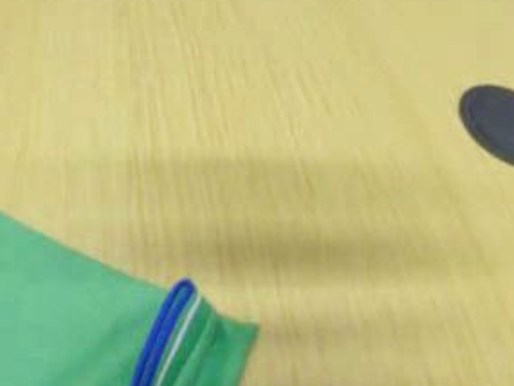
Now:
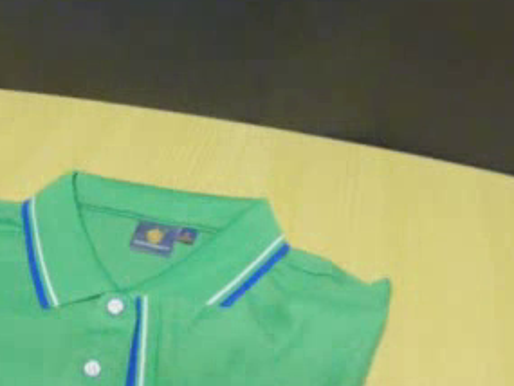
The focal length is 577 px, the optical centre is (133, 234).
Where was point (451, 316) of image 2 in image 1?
[10, 218]
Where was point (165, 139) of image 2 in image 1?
out of view
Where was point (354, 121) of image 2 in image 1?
out of view
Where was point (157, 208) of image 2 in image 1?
out of view
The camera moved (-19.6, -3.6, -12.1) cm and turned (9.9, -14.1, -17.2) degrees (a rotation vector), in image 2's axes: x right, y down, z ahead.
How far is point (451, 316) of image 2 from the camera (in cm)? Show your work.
Match in image 1: (10, 218)
Lens distortion: too large to triangulate
Estimated depth ≈ 32.1 cm
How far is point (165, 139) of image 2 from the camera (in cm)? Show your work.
Match in image 1: out of view, so can't triangulate
Estimated depth ≈ 47.8 cm
